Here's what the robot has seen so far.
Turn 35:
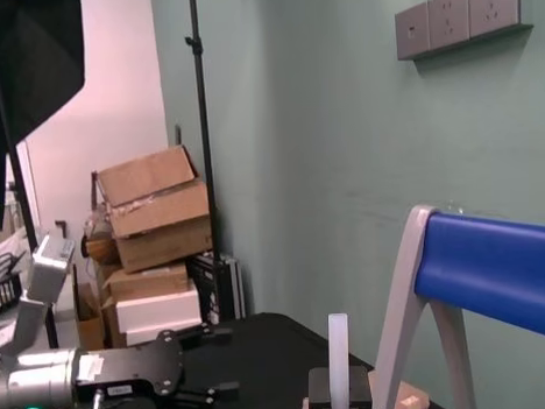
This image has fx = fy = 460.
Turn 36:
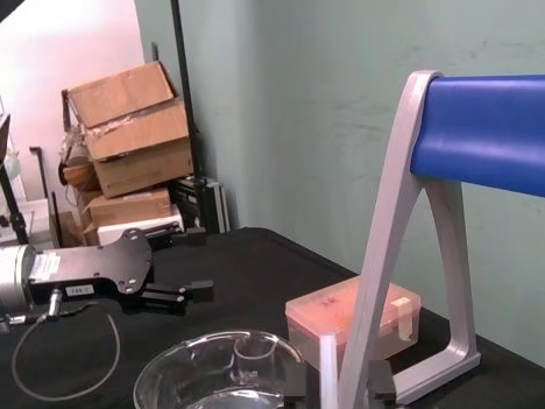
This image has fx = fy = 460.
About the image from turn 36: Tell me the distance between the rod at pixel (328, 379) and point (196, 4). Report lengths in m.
1.77 meters
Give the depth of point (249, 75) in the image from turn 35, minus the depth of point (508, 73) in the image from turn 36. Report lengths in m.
0.92 meters
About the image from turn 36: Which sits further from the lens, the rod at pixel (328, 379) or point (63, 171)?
point (63, 171)
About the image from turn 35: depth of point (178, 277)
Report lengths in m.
1.85 meters
